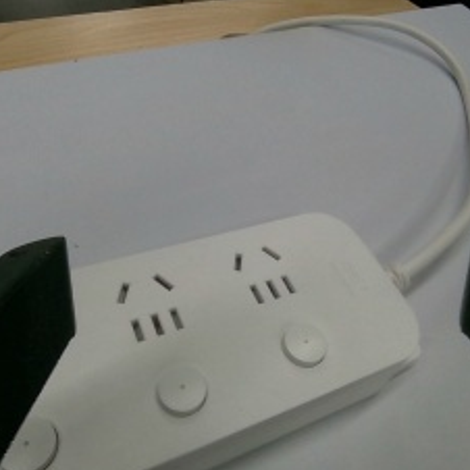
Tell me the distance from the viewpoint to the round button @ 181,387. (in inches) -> 5.1
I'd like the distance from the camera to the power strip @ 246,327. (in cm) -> 14.6
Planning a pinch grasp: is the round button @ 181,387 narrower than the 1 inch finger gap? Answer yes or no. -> Yes.
